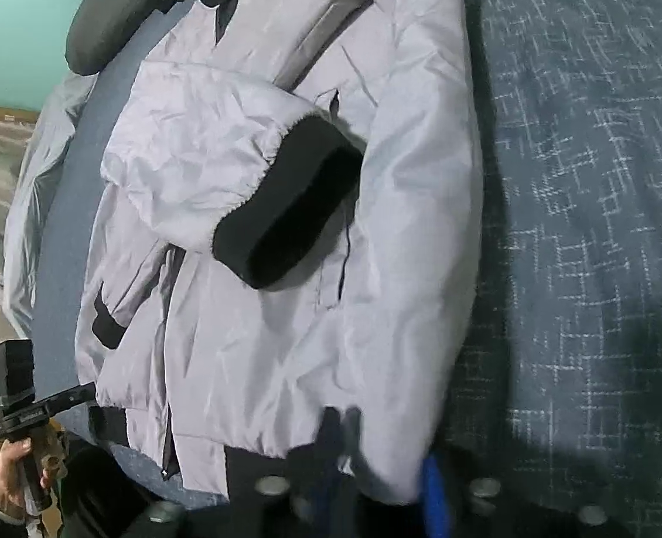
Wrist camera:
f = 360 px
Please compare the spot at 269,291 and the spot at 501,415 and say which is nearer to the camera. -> The spot at 501,415, it seems.
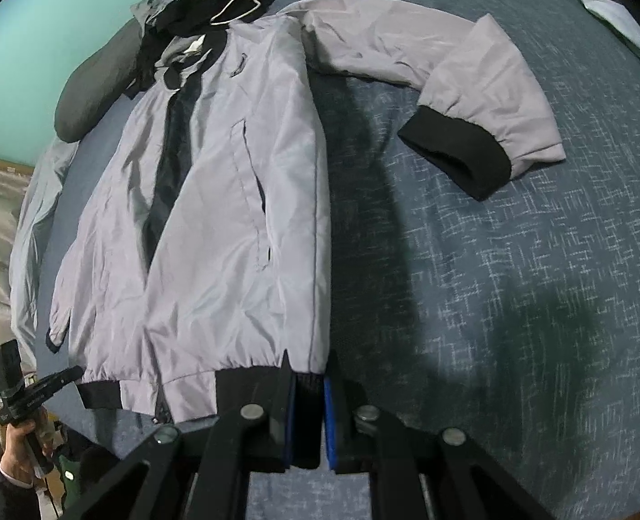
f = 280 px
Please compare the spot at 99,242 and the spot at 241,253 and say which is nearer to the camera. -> The spot at 241,253, it seems.
